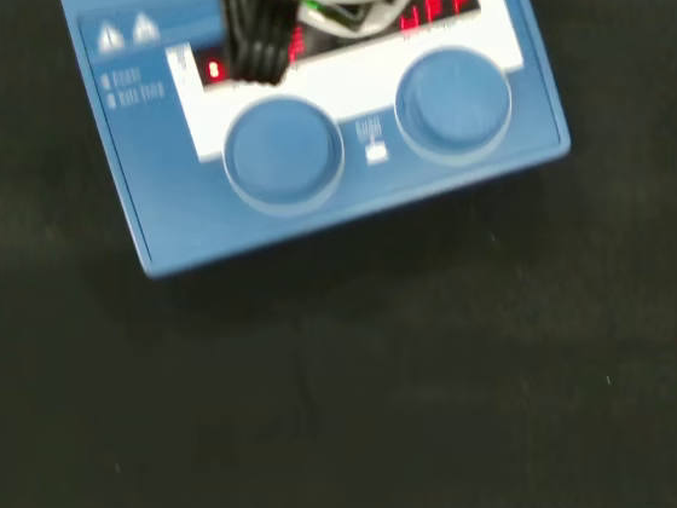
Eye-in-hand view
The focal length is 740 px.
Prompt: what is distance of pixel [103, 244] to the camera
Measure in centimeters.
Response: Approximately 28.2cm

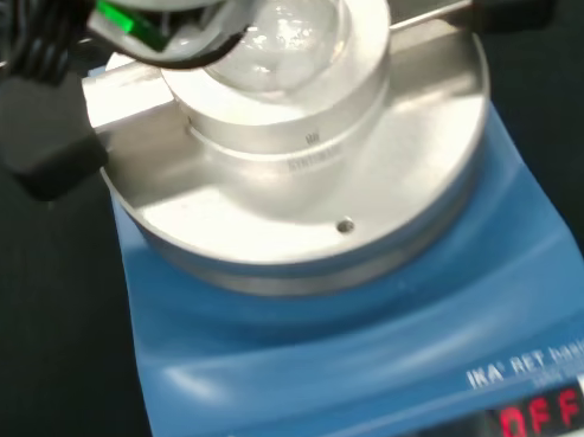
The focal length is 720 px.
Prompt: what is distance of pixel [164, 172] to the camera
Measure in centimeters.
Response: Approximately 23.9cm

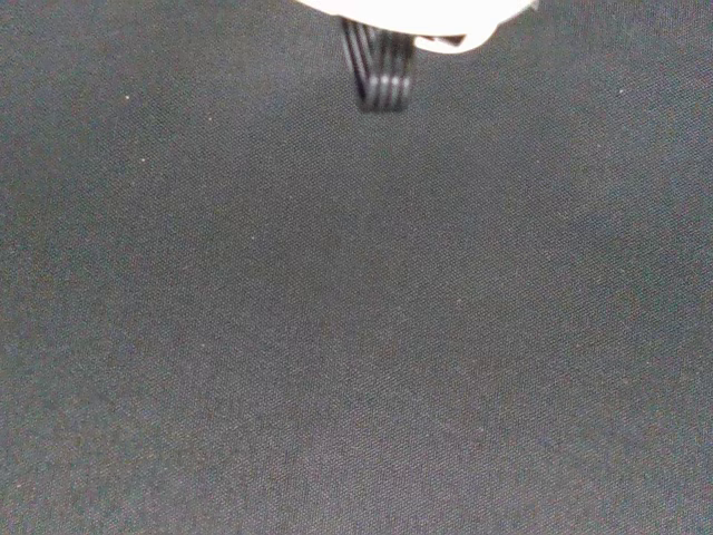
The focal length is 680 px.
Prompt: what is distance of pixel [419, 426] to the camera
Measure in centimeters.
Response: Approximately 19.2cm

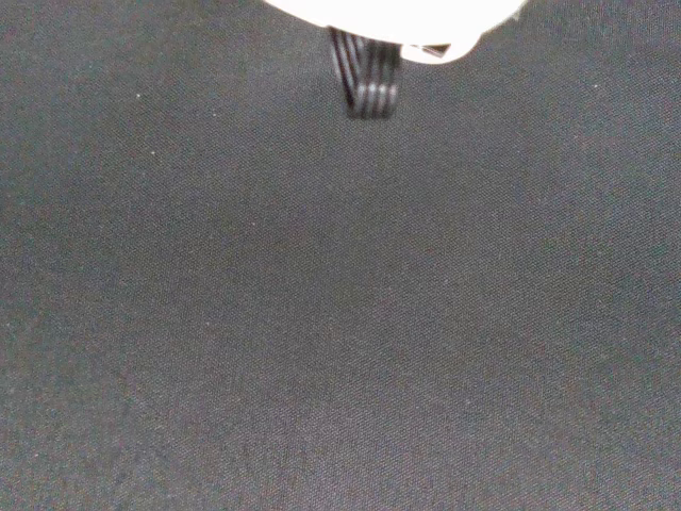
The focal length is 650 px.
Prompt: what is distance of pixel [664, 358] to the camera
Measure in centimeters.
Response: Approximately 20.1cm

